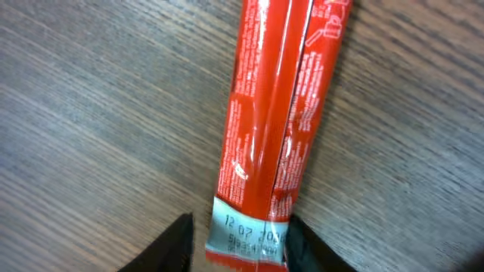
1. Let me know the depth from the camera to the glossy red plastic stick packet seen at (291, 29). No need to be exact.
Around 7 cm
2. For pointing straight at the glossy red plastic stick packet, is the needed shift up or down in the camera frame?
Up
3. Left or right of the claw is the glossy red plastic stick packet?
Right
